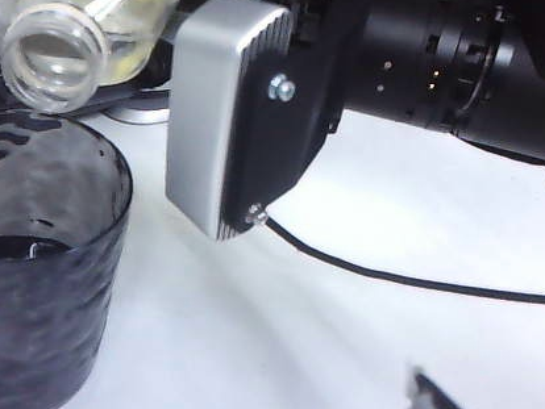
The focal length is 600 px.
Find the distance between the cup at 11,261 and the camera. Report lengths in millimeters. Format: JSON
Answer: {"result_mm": 167}
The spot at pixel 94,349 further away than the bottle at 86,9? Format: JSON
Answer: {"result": true}
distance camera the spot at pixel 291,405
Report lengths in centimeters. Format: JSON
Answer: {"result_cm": 27.2}
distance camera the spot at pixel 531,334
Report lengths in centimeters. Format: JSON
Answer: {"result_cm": 35.1}
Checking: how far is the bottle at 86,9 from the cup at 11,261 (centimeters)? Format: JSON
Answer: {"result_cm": 8.3}
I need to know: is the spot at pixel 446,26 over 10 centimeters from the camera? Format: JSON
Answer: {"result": true}
